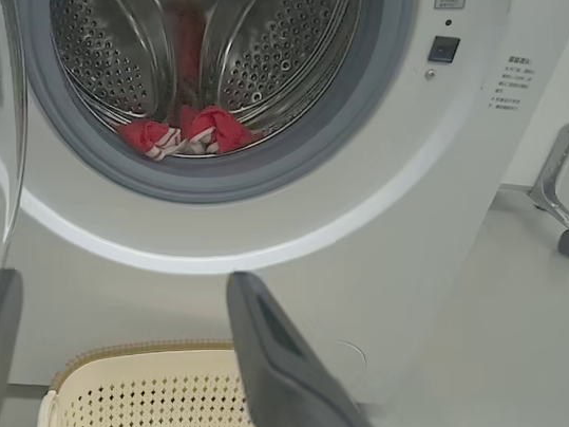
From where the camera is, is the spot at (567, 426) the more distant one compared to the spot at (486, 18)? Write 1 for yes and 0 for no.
1
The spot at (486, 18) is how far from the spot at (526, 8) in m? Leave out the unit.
0.026
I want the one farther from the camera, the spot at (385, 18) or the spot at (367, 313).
spot at (367, 313)
